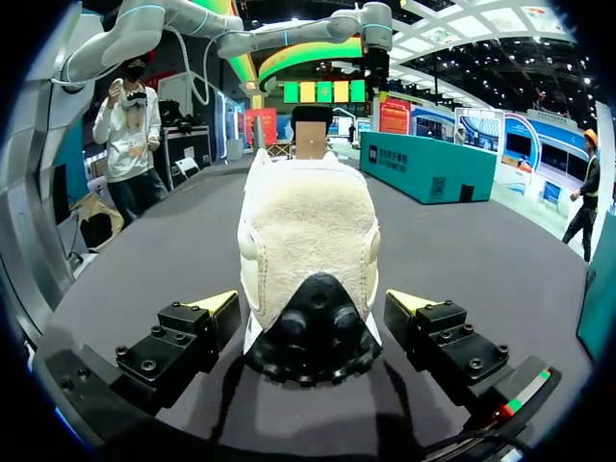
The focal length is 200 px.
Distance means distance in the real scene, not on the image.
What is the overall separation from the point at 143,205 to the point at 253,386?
1353 millimetres

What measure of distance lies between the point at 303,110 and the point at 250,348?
529.7 centimetres

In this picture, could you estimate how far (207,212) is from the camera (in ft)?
1.144

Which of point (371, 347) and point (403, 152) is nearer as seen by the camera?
point (371, 347)

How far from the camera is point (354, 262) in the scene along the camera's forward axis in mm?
80

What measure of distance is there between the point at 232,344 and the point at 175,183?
2042 mm

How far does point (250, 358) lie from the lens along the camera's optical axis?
10.2 cm

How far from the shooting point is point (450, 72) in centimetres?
414.7

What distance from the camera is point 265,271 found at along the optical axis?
0.081m

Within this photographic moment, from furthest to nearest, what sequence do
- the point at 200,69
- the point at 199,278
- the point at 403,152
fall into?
the point at 200,69, the point at 403,152, the point at 199,278

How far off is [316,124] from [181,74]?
12.475 feet

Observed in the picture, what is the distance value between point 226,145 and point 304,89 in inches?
123.29

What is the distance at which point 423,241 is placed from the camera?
0.836 feet

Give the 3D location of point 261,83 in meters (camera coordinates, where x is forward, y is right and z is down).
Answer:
(5.437, -1.673, -4.530)

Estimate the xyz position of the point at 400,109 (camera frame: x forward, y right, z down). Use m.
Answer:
(5.171, 2.718, -3.449)

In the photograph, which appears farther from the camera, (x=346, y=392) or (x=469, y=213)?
(x=469, y=213)

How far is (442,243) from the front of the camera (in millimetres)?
247

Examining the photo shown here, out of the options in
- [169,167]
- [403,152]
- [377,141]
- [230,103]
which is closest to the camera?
[403,152]

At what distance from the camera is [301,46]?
407.6 cm

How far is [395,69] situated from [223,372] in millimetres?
7903

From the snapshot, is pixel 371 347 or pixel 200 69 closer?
pixel 371 347

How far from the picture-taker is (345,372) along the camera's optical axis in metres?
0.093

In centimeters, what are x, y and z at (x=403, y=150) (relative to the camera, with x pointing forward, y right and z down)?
(43.0, 21.7, -16.8)
